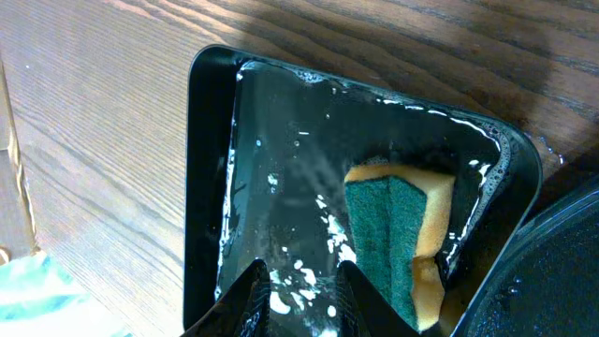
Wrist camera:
| forward gap from the jaw tips along the gripper's pointing direction to the rectangular black tray at (211, 187) | 14.2 centimeters. |
| sideways move to the rectangular black tray at (211, 187) | Left: 7.2 centimeters. |
